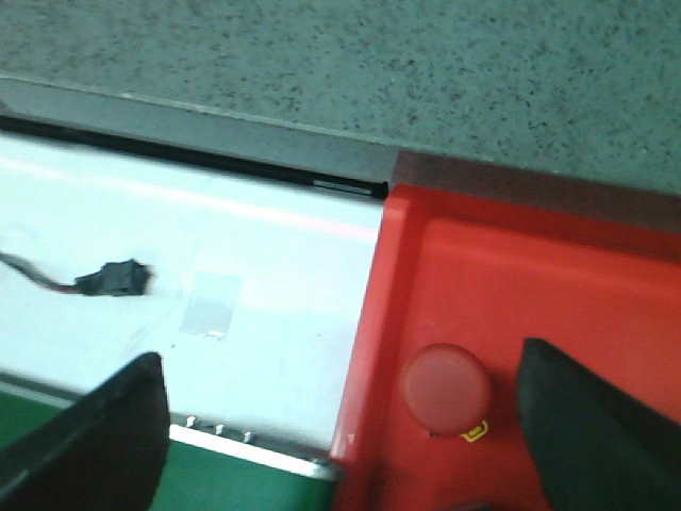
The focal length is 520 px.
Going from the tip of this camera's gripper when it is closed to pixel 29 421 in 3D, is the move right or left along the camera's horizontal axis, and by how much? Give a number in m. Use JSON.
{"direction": "left", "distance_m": 0.143}

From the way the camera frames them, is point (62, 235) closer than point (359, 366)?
No

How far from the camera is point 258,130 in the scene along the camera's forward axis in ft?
0.859

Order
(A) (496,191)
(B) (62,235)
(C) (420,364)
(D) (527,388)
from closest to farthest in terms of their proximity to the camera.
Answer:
(D) (527,388)
(C) (420,364)
(A) (496,191)
(B) (62,235)

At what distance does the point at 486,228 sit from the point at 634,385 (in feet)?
0.374

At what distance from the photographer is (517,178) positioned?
24.0 centimetres

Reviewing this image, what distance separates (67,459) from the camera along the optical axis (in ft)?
0.249

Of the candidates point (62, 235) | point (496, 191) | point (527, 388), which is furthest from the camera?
point (62, 235)

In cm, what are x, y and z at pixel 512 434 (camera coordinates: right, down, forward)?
(9.2, 10.1, 27.9)

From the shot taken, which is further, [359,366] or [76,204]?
[76,204]

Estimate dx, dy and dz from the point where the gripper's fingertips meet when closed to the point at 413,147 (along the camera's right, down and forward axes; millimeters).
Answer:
(32, -76, 123)

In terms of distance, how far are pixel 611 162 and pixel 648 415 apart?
172 millimetres

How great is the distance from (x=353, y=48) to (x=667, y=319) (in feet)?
0.732

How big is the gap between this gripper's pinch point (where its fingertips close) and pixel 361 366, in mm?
155

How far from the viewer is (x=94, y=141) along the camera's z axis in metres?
0.370

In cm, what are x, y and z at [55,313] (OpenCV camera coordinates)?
(-17.4, 4.3, 32.8)

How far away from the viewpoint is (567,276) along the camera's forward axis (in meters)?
0.302

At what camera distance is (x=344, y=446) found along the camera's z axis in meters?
0.253

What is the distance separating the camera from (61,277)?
0.336 meters

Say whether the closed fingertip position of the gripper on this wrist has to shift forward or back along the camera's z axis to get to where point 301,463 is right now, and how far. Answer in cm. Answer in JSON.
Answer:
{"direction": "forward", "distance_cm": 10.6}

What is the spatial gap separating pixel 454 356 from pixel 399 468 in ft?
0.302

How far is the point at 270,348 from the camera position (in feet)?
1.012

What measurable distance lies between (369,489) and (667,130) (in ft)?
0.724

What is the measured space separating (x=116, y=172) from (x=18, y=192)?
0.069 meters

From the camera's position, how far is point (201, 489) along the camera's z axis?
0.225 m

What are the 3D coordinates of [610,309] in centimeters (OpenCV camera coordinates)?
(15.2, 3.7, 29.5)
